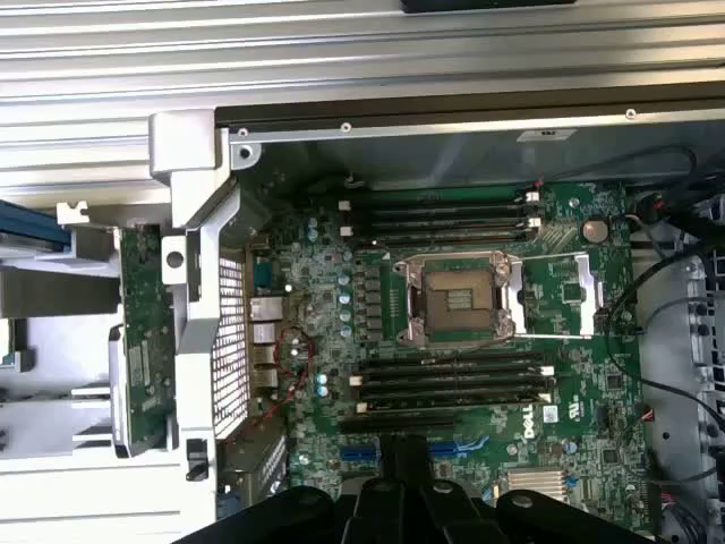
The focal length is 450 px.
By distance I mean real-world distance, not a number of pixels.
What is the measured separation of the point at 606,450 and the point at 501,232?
7.55 inches

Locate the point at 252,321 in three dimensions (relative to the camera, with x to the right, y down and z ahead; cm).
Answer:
(-8.2, 3.3, 33.2)

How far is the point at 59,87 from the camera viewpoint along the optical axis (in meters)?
0.392

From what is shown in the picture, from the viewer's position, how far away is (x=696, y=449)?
363mm

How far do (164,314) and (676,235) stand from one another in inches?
16.66

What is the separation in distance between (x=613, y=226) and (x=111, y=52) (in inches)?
18.03

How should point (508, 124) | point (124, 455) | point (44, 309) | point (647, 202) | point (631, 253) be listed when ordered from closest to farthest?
point (508, 124)
point (44, 309)
point (124, 455)
point (647, 202)
point (631, 253)

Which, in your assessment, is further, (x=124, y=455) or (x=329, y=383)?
(x=329, y=383)

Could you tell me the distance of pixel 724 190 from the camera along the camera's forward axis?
344 millimetres

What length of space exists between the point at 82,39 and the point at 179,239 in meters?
0.301

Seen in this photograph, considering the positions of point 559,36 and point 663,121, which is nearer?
point 663,121

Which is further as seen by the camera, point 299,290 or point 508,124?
point 299,290

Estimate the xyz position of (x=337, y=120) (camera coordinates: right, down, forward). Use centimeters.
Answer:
(-1.2, -7.5, 21.4)

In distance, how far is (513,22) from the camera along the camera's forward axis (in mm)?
389

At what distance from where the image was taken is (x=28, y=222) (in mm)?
303

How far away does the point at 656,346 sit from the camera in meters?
0.366

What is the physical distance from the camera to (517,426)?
35.2 centimetres

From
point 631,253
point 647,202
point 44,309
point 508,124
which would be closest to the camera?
point 508,124

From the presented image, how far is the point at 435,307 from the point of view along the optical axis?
1.168ft

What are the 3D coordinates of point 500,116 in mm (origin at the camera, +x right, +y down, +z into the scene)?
(67, -78, 213)

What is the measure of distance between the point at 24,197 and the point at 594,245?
48.7 cm

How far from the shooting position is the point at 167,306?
35.0 cm

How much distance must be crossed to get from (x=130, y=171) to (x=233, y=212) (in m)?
0.218
